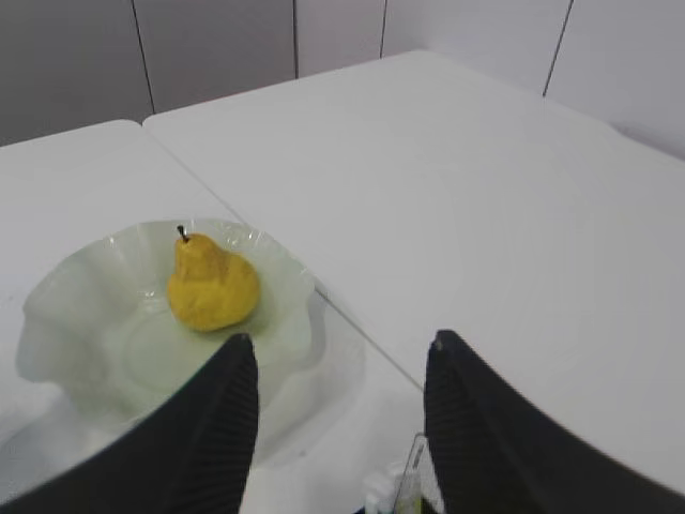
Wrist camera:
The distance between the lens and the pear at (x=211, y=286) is 419 mm.
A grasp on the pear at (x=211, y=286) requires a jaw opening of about 72 mm.
